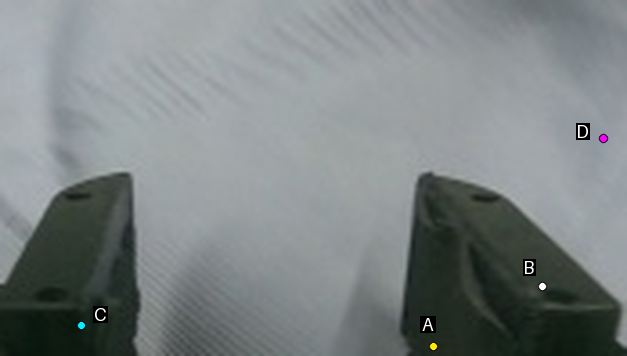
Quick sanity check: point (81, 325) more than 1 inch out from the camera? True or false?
True.
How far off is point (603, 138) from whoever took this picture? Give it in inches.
About 6.9 inches.
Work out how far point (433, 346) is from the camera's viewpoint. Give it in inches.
About 3.8 inches.
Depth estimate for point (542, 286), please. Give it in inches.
About 3.1 inches.
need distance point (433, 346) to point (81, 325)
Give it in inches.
About 1.7 inches.
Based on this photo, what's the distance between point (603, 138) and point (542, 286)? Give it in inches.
About 4.1 inches.
